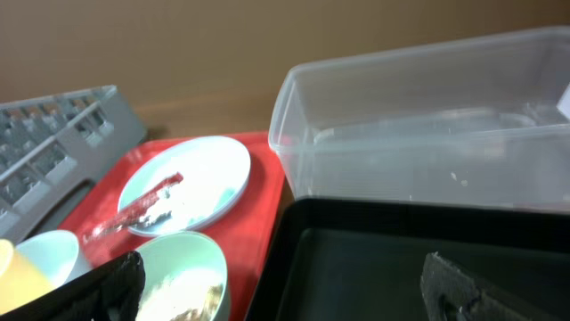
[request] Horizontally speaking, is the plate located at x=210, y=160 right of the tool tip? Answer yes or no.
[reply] no
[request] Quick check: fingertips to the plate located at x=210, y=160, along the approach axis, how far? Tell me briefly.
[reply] The plate located at x=210, y=160 is 32 cm ahead.
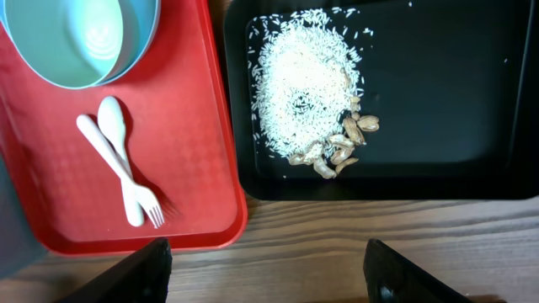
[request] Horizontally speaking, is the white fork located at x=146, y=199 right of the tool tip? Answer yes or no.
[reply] no
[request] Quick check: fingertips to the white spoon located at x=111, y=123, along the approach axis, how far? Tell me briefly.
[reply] The white spoon located at x=111, y=123 is 22 cm ahead.
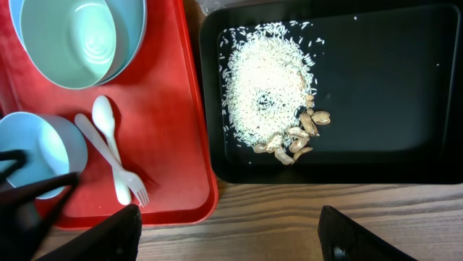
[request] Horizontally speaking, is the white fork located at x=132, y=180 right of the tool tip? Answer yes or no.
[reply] no
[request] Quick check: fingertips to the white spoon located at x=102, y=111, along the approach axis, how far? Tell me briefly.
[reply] The white spoon located at x=102, y=111 is 22 cm ahead.
